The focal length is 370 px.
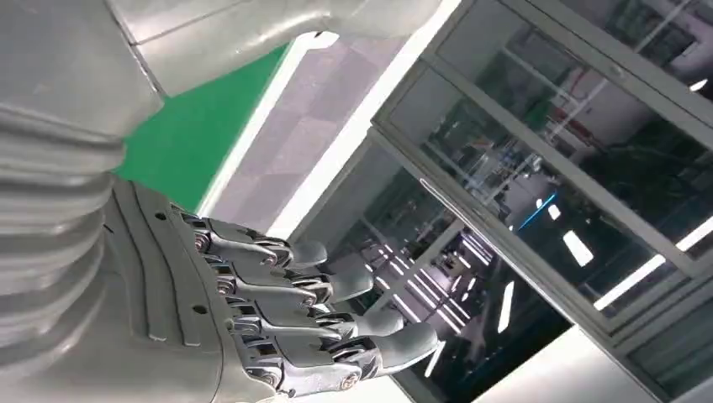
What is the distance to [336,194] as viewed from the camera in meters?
3.44

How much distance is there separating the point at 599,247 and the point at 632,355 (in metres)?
0.77

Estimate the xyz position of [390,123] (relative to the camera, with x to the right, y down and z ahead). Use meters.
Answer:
(0.282, -0.705, 3.174)

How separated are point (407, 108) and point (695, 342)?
259.9cm

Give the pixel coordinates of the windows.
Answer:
(538, 211)

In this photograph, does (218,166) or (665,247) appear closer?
(218,166)

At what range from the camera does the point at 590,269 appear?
265.6 centimetres

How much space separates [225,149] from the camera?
84.7cm

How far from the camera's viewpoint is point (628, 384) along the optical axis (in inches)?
98.49

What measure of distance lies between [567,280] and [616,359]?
23.55 inches

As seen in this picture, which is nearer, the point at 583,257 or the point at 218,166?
the point at 218,166

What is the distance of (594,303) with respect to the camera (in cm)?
265.3

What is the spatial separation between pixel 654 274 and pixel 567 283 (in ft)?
1.79

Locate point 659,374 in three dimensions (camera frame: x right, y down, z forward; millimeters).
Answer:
(2056, 1166, 2454)

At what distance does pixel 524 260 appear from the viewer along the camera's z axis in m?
2.82

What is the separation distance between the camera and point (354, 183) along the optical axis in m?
3.36

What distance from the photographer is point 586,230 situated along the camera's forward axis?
2.65 metres
